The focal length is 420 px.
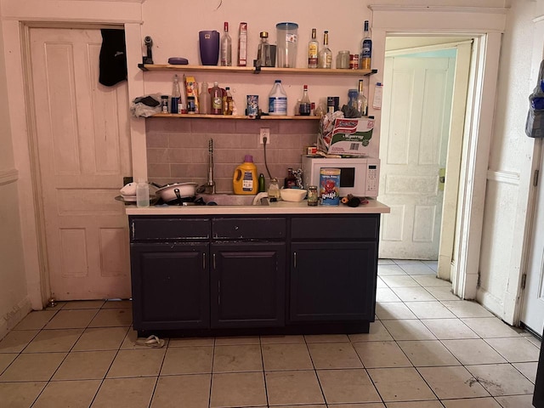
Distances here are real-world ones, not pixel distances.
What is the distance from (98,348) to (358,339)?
1.64 metres

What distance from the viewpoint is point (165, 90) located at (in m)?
3.00

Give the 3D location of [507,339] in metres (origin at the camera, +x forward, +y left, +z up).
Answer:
(2.76, -1.54, -0.89)

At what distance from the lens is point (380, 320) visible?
3.02 metres

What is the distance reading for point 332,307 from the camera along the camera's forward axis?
272cm

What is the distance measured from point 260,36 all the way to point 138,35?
84 cm

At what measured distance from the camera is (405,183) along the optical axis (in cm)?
419

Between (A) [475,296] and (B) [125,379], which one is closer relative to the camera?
(B) [125,379]

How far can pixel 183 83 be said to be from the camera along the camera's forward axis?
2996 mm

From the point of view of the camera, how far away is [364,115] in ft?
10.1

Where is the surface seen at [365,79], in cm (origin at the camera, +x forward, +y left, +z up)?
(310, -68, 91)

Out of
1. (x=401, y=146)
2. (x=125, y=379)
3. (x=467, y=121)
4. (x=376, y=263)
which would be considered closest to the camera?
(x=125, y=379)

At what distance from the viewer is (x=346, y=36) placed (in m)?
3.03

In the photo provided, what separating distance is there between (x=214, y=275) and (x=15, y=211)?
5.07 feet

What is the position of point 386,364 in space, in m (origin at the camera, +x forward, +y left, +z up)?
(2.46, -0.67, -0.93)

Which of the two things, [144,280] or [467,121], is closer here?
[144,280]

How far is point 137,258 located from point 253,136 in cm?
121

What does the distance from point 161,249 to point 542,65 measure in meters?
2.59

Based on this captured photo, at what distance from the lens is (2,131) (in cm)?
281

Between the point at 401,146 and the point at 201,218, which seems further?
the point at 401,146

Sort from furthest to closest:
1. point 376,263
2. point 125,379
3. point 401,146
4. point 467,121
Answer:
point 401,146
point 467,121
point 376,263
point 125,379

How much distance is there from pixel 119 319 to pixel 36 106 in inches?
64.6

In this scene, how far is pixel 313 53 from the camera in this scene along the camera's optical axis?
2.94 meters
